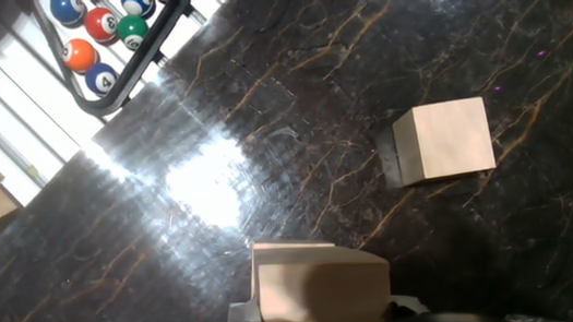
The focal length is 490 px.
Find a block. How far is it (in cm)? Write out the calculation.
Position in the image: (441, 130)
Opposite edges: (435, 104), (450, 175)
Span in the image = √((450 − 435)² + (175 − 104)²) = 73 px
Actual span ≈ 5.0 cm
Distance from the camera = focal length × actual span / span in the image = 490 × 5.0 / 73 = 33.6 cm
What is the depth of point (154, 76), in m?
0.399
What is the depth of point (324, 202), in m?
0.389
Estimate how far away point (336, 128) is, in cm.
39.2
